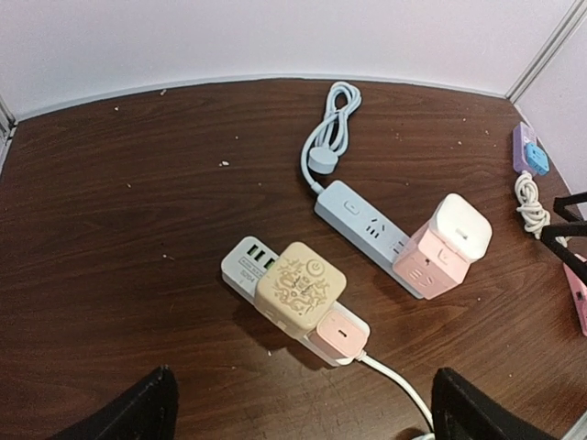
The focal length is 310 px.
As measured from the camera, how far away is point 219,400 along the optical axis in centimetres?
25.9

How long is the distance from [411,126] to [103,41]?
0.52 m

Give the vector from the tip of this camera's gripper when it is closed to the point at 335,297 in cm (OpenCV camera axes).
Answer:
(2.5, 0.0, 14.1)

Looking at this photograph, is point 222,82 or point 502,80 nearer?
point 222,82

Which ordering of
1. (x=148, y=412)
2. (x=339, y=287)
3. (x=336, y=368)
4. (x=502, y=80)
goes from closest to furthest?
(x=148, y=412) → (x=339, y=287) → (x=336, y=368) → (x=502, y=80)

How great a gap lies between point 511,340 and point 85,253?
1.824ft

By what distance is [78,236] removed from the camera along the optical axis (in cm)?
30.2

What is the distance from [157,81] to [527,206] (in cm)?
65.0

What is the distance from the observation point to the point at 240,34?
0.41 metres

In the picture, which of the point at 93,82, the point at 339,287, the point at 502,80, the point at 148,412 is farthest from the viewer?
the point at 502,80

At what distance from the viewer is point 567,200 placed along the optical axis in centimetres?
25.7

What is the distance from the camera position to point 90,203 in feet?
1.06

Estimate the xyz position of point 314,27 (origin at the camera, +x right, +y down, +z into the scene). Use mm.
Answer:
(21, -331, 436)

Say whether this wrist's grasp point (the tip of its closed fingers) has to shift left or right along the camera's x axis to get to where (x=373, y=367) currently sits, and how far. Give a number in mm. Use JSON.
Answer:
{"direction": "right", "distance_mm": 74}

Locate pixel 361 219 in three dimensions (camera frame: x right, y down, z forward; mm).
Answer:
(69, -11, 349)

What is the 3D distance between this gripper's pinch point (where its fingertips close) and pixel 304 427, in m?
0.22

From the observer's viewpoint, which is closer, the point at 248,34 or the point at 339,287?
the point at 339,287

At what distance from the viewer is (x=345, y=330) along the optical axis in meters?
0.24

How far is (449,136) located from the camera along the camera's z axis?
0.51 metres

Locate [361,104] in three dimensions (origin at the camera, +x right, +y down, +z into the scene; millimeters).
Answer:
(103, -211, 491)

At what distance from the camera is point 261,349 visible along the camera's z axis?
0.954 ft

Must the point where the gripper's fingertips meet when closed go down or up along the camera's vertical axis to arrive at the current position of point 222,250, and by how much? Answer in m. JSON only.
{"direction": "up", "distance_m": 0.029}

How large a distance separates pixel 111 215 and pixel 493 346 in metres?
0.51

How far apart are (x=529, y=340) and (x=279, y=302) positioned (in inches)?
15.20

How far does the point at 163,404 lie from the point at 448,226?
275 millimetres

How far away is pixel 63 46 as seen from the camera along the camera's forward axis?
316 millimetres

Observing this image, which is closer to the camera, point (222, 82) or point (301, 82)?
point (222, 82)
